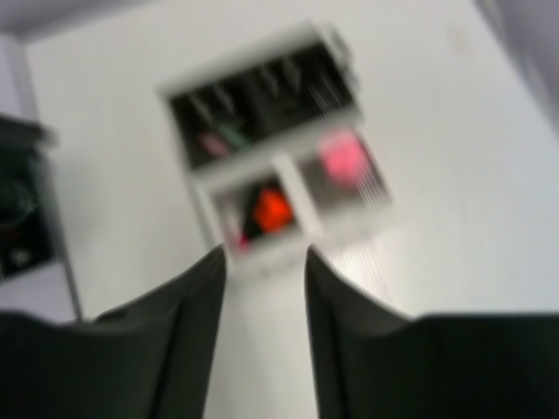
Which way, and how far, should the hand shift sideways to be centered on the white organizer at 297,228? 0.9 inches right.
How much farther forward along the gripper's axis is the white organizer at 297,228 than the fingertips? 5.0 inches.
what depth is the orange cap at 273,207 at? 13.9 inches.
